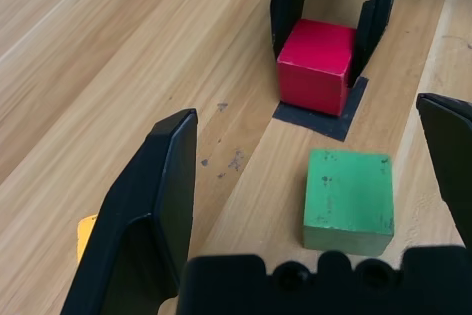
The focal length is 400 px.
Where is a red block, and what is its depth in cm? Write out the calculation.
Pixel: (314, 59)
Edge pixels: (307, 108), (322, 22)
Span in the image = √((322 − 307)² + (108 − 22)²) = 87 px
True span ≈ 5.6 cm
Distance from the camera = focal length × true span ÷ span in the image = 400 × 5.6 ÷ 87 = 25.7 cm
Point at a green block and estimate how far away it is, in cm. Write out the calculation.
Pixel: (350, 187)
Edge pixels: (306, 199), (392, 206)
Span in the image = √((392 − 306)² + (206 − 199)²) = 86 px
True span ≈ 4.0 cm
Distance from the camera = focal length × true span ÷ span in the image = 400 × 4.0 ÷ 86 = 18.6 cm
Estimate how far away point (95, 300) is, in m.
0.062
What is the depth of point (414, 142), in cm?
24.3
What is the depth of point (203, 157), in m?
0.248
